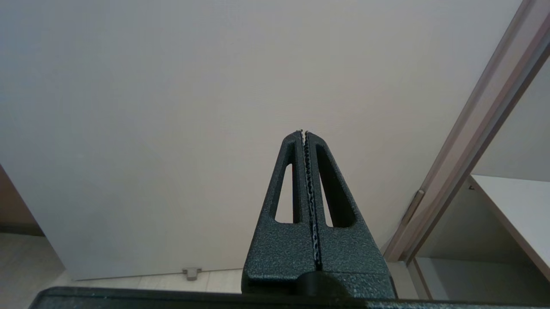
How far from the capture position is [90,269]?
2.662ft

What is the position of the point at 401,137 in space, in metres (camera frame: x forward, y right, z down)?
(0.599, 0.278, -0.040)

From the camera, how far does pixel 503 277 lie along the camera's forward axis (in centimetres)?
85.2

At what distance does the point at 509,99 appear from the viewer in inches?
20.73

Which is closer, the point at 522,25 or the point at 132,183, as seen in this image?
the point at 522,25

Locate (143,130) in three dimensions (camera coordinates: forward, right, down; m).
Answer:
(0.556, -0.266, -0.053)

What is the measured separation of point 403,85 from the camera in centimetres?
52.1

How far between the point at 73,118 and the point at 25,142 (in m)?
0.127

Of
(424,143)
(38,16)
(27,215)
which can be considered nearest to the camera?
(38,16)

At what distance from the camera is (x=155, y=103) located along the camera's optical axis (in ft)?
1.714

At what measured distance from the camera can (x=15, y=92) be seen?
1.625ft

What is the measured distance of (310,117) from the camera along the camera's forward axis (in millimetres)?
559

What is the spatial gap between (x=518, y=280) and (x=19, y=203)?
5.050 feet

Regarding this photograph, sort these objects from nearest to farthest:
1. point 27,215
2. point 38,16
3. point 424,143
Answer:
point 38,16, point 424,143, point 27,215

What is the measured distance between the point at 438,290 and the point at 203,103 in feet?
2.797

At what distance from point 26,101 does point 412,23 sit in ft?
2.320

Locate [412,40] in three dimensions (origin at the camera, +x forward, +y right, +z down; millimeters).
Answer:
(472, 240, -201)

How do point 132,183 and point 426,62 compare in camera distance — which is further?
point 132,183

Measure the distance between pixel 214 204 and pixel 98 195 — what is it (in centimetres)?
27.5

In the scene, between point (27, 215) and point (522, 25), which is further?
point (27, 215)

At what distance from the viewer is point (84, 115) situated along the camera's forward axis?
52.9 centimetres

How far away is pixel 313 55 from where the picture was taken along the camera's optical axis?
48.1cm

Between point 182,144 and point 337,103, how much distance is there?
0.332m
